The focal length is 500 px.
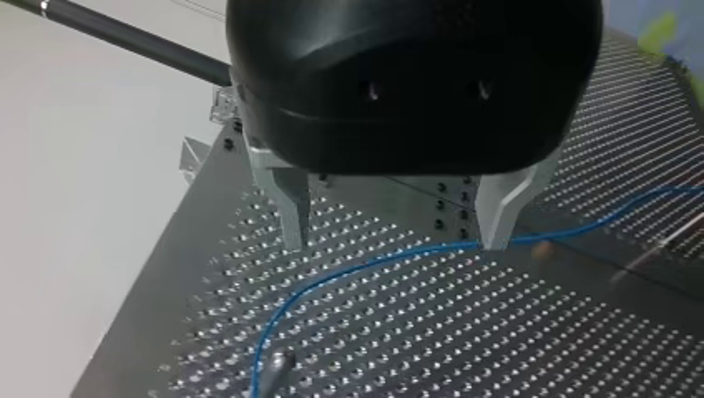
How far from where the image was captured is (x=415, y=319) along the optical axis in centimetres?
47.3

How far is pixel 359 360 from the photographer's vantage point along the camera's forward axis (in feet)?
1.398

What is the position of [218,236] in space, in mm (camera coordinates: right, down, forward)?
(-125, 19, 452)

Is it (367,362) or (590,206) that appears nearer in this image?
(367,362)

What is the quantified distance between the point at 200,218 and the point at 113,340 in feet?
0.427

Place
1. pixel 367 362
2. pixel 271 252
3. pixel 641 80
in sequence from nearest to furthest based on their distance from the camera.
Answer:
pixel 367 362
pixel 271 252
pixel 641 80

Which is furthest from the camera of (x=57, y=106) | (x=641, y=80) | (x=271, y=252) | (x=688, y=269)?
(x=641, y=80)

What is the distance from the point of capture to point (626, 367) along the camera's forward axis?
20.83 inches

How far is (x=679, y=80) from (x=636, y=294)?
2.331 feet

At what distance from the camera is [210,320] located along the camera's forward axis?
40.1cm

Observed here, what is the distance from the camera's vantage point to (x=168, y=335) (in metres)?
0.384

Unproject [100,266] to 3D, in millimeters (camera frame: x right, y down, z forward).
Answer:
(-202, 41, 399)

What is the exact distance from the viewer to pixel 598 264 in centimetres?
61.3

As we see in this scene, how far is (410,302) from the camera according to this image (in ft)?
1.577

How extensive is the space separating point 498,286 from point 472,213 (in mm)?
97

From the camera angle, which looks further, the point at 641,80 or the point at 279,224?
the point at 641,80

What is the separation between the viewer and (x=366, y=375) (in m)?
0.420

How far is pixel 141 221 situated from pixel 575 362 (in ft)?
1.435

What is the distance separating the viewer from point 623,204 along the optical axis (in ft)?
2.335

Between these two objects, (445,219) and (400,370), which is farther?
(445,219)

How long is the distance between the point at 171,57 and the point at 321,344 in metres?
0.414

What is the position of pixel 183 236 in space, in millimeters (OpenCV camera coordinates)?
(-152, 19, 440)

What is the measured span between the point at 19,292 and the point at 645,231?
0.715 metres
